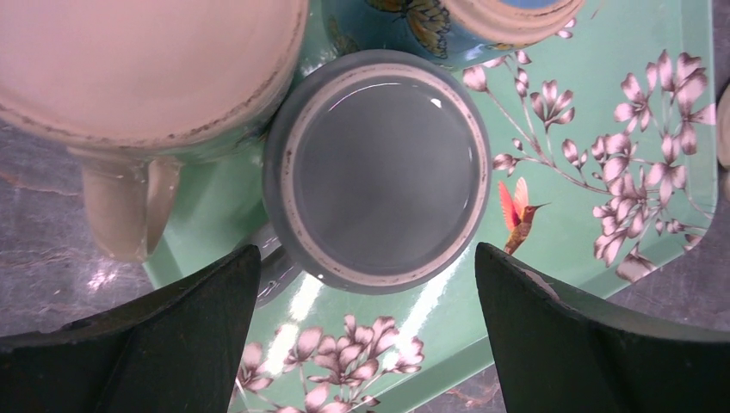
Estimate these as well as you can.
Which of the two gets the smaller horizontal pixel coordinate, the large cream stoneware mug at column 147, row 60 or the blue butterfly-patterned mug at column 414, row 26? The large cream stoneware mug.
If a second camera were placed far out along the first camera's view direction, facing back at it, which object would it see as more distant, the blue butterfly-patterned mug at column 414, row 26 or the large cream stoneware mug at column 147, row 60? The large cream stoneware mug.
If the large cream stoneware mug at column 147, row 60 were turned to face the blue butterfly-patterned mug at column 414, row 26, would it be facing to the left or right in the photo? Right.
